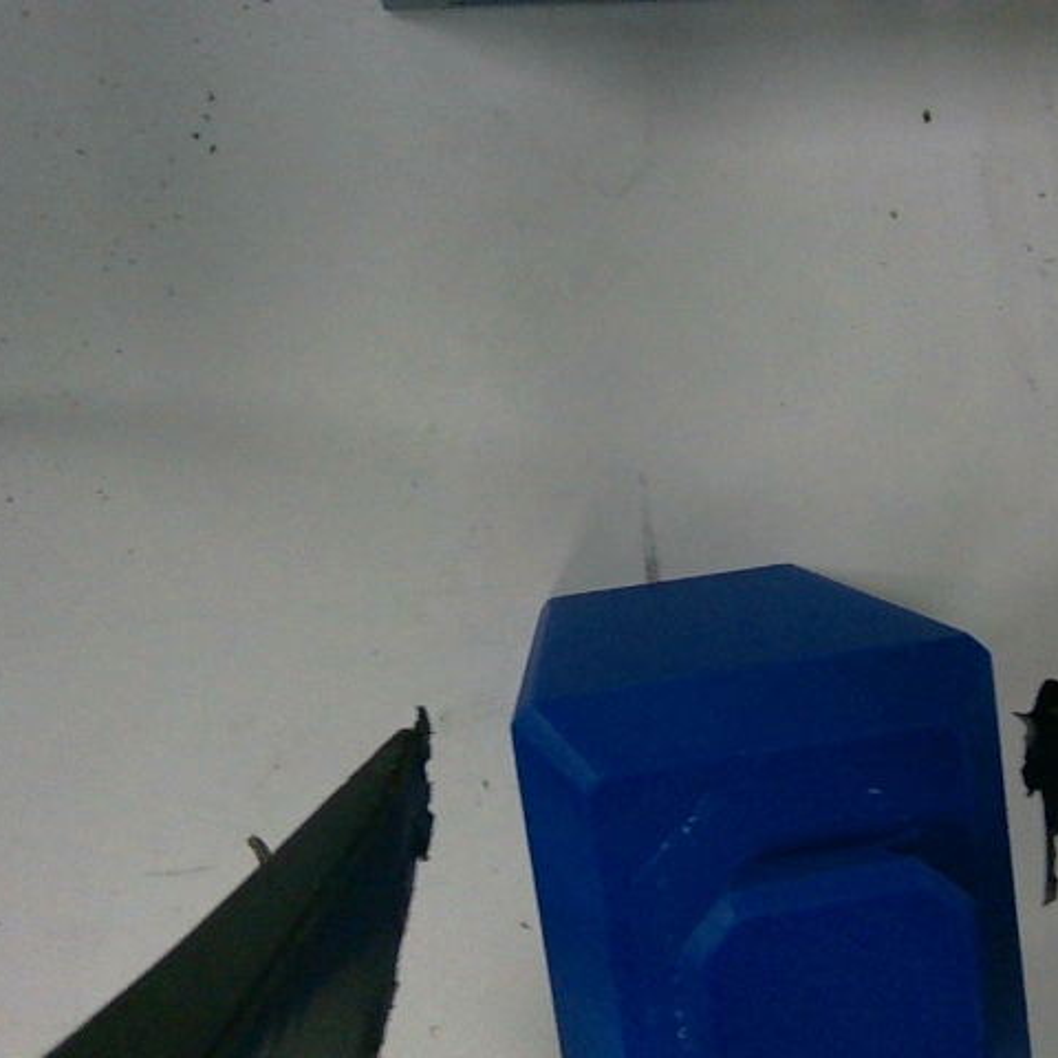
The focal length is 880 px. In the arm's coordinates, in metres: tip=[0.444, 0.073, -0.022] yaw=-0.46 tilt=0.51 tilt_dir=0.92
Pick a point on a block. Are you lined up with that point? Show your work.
Block: pixel (765, 818)
Going straight down, the gripper lands at: (691, 736)
Error right in the image: about 0.000 m
Error up in the image: about 0.001 m
Image right, in the arm's axes = (cos(yaw), sin(yaw)) = (cos(-0.46), sin(-0.46)) = (0.896, -0.444)
Image up, in the arm's axes = (-sin(yaw), cos(yaw)) = (0.444, 0.896)
Move = error right * image right + error up * image up = 0.000 * (0.896, -0.444) + 0.001 * (0.444, 0.896) = (0.000, 0.001) m
Target = tip + move = (0.444, 0.073) + (0.000, 0.001) = (0.444, 0.074) m
Distance to move = sqrt(0.000^2 + 0.001^2) = 0.001 m
Lined up (within 0.02 m)? 0.001 < 0.02, so yes
